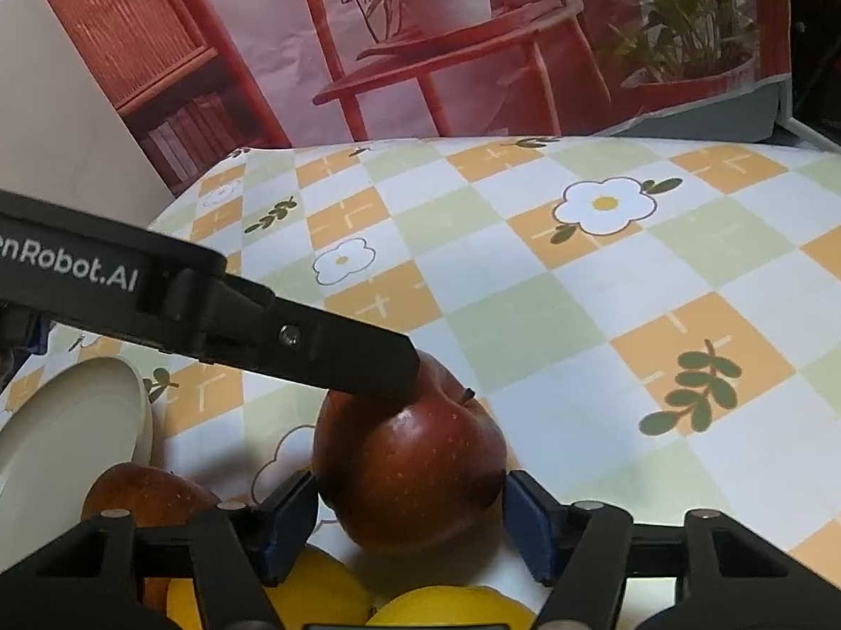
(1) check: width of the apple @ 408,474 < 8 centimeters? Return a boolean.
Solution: True
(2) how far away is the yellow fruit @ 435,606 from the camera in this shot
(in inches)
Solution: 4.4 inches
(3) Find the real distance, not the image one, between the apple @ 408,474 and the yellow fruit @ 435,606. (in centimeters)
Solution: 3.2 centimeters
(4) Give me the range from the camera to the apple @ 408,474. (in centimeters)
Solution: 12.3 centimeters
